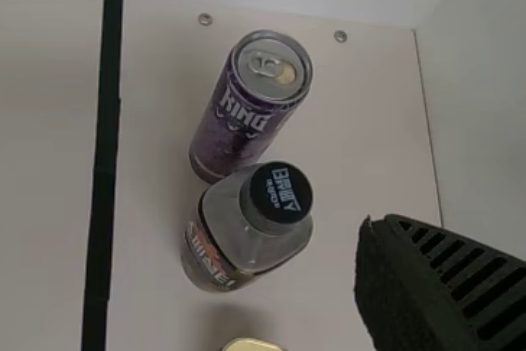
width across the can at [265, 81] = 5.3cm
